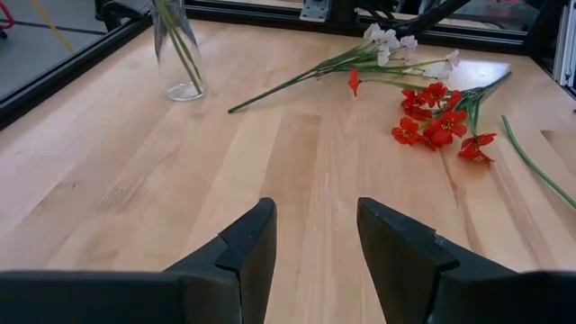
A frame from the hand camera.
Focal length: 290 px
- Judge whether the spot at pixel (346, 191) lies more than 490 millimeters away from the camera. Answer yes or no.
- no
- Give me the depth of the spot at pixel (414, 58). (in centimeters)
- about 50.2 centimeters
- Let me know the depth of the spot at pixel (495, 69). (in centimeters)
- about 49.6 centimeters
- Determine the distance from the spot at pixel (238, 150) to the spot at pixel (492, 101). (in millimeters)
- about 372 millimeters
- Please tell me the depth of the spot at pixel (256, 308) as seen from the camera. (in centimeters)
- about 7.4 centimeters
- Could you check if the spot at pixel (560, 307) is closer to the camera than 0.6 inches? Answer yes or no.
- no
